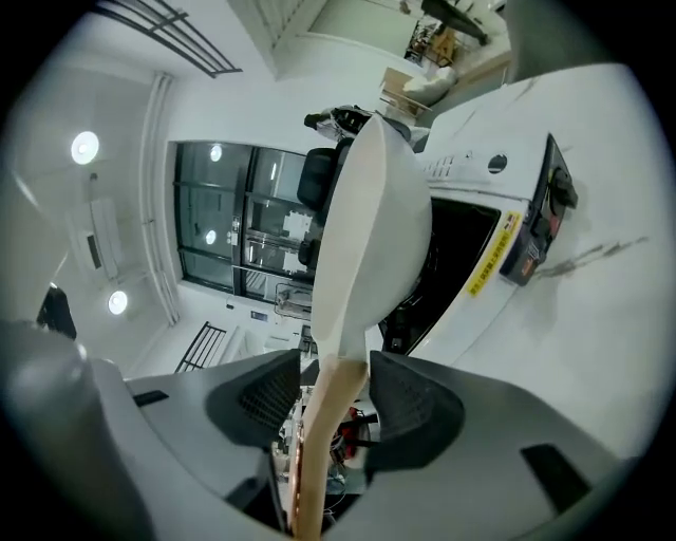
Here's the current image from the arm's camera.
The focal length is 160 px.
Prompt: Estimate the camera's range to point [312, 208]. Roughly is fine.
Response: About 0.9m from the camera.

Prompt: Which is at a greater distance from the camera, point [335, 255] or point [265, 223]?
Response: Point [265, 223].

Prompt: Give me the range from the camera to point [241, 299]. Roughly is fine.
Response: 3.8m or so.

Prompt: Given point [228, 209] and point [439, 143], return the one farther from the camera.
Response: My answer is point [228, 209].

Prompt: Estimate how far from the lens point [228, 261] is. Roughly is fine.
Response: It's 3.4m away.

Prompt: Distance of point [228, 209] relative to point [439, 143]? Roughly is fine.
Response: Best guess: 3.8m.

